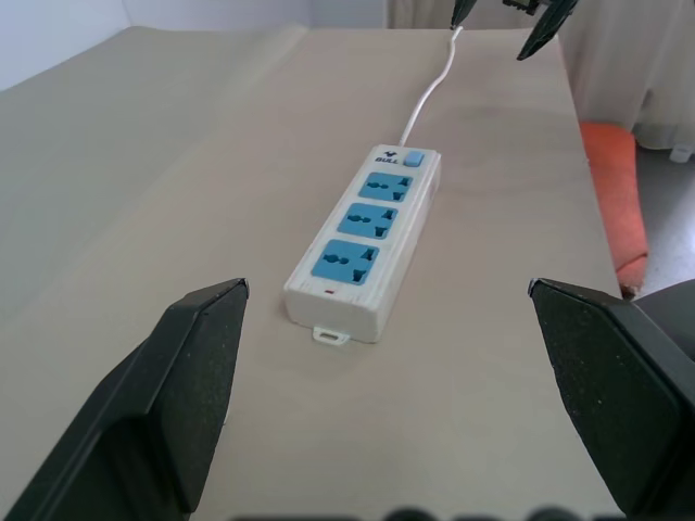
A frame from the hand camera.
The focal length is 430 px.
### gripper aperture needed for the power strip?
5.8cm

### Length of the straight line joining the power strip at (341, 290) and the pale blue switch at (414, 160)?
13.2cm

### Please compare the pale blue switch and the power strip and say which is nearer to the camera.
the power strip

